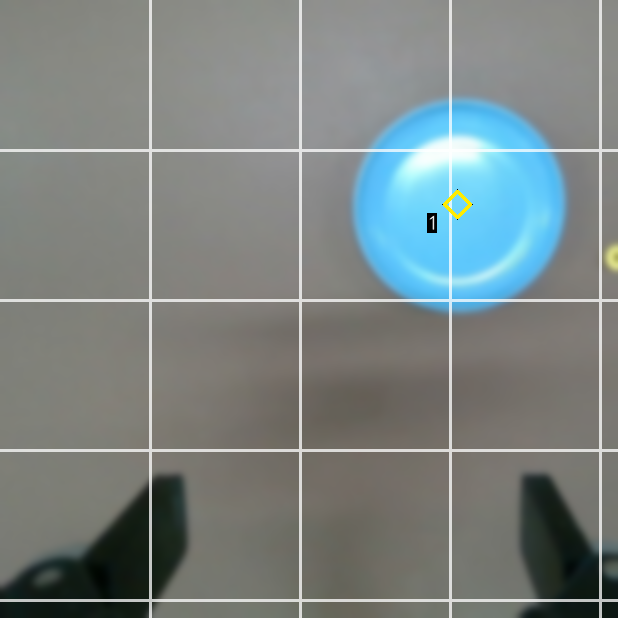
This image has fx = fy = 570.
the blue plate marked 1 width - 20.0 cm
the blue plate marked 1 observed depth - 54.8 cm
